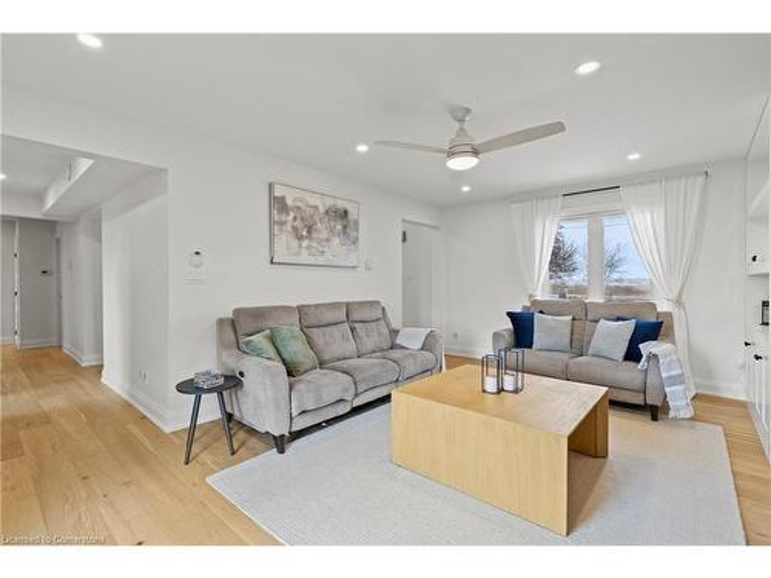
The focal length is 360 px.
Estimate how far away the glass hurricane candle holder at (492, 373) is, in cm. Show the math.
Edges: (491, 353), (491, 394)
True span ~ 25.9 cm
Apparent span = 394 - 353 = 41 px
Distance = focal length * true span / apparent span = 360 * 25.9 / 41 = 227.4 cm
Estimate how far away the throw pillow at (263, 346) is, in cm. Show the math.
Edges: (240, 339), (282, 362)
True span ~ 36.1 cm
Apparent span = sqrt((282 - 240)**2 + (362 - 339)**2) = 48 px
Distance = focal length * true span / apparent span = 360 * 36.1 / 48 = 270.8 cm
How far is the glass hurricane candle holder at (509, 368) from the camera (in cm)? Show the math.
Edges: (512, 348), (512, 393)
True span ~ 28.9 cm
Apparent span = 393 - 348 = 45 px
Distance = focal length * true span / apparent span = 360 * 28.9 / 45 = 231.2 cm
